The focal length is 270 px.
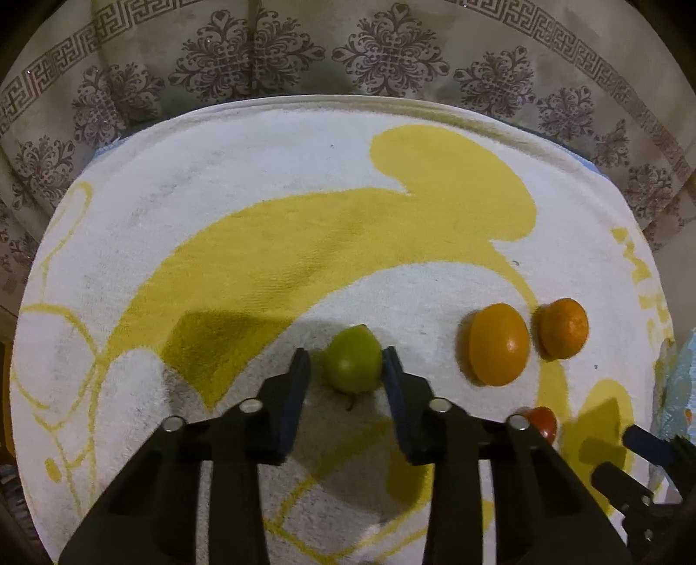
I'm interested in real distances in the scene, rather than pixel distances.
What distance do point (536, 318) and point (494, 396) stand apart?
62mm

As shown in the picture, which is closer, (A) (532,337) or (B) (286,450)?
(B) (286,450)

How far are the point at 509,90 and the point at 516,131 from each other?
0.098 metres

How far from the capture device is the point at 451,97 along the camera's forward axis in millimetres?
264

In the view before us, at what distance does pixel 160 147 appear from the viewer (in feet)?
0.567

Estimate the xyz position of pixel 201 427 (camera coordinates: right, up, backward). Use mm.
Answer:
(-46, -45, -68)

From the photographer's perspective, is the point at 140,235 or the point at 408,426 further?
the point at 140,235

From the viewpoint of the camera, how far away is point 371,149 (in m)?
0.190

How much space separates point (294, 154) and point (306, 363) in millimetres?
147

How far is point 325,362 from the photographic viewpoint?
11.5cm

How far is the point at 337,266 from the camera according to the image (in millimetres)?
144

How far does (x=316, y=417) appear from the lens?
0.115 meters

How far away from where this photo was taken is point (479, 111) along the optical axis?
11.02 inches

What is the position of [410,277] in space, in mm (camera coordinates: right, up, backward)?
(36, 5, -147)

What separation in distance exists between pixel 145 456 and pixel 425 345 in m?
0.132

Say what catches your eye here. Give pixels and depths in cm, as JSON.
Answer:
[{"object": "mandarin", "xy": [564, 328], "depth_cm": 11.8}, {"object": "patterned curtain", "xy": [348, 56], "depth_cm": 21.3}, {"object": "green fruit", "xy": [353, 364], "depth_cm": 11.0}, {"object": "smooth orange fruit", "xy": [500, 350], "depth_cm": 11.0}, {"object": "red tomato", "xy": [543, 422], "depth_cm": 10.0}]

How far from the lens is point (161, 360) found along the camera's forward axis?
11.0 centimetres

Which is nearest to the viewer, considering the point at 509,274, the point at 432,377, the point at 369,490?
the point at 369,490
